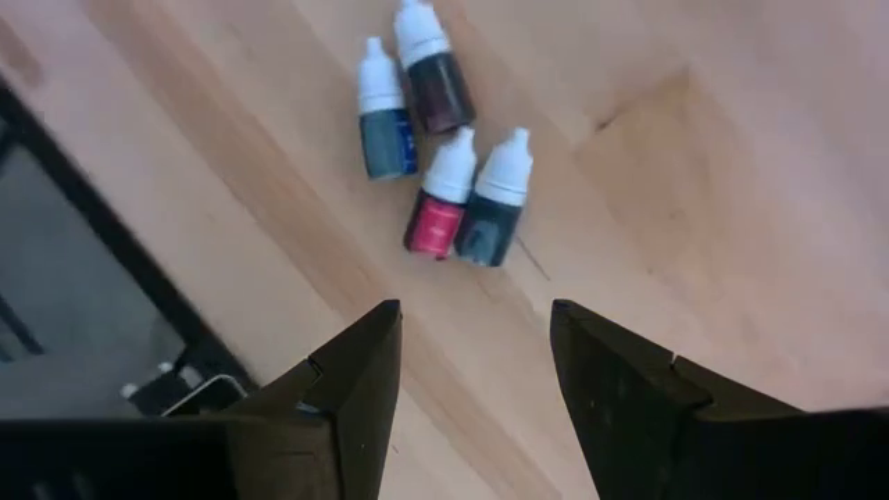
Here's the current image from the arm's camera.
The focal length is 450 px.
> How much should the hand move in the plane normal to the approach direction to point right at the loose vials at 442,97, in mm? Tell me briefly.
Shift 10 mm left and 49 mm up.
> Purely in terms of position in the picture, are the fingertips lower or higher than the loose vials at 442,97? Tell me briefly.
In the picture, the fingertips appear lower than the loose vials at 442,97.
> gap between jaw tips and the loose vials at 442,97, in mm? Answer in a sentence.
From the end effector fingertips to the loose vials at 442,97 it is 80 mm.
